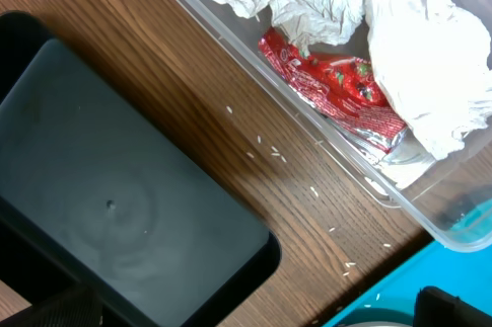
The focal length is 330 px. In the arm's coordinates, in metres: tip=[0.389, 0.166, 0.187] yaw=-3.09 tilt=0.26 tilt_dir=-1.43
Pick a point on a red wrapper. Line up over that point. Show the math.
Red wrapper: at (331, 79)
Where the gripper would land: (262, 179)
Offset right in the image ≈ 0.048 m
Offset up in the image ≈ 0.081 m
Image right, in the arm's axes = (cos(yaw), sin(yaw)) = (cos(-3.09), sin(-3.09)) = (-0.999, -0.052)
Image up, in the arm's axes = (-sin(yaw), cos(yaw)) = (0.052, -0.999)
Move = offset right * image right + offset up * image up = 0.048 * (-0.999, -0.052) + 0.081 * (0.052, -0.999) = (-0.044, -0.083) m
New position = tip + move = (0.389, 0.166) + (-0.044, -0.083) = (0.345, 0.083) m
Length of the move = sqrt((-0.044)^2 + (-0.083)^2) = 0.094 m
Lined up before the move (within 0.02 m)? 0.094 >= 0.02, so no
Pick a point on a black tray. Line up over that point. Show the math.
Black tray: at (32, 269)
Where the gripper would land: (262, 179)
Offset right in the image ≈ -0.208 m
Offset up in the image ≈ -0.086 m
Image right, in the arm's axes = (cos(yaw), sin(yaw)) = (cos(-3.09), sin(-3.09)) = (-0.999, -0.052)
Image up, in the arm's axes = (-sin(yaw), cos(yaw)) = (0.052, -0.999)
Move = offset right * image right + offset up * image up = -0.208 * (-0.999, -0.052) + (-0.086) * (0.052, -0.999) = (0.203, 0.097) m
New position = tip + move = (0.389, 0.166) + (0.203, 0.097) = (0.592, 0.263) m
Length of the move = sqrt(0.203^2 + 0.097^2) = 0.225 m
Lined up before the move (within 0.02 m)? 0.225 >= 0.02, so no
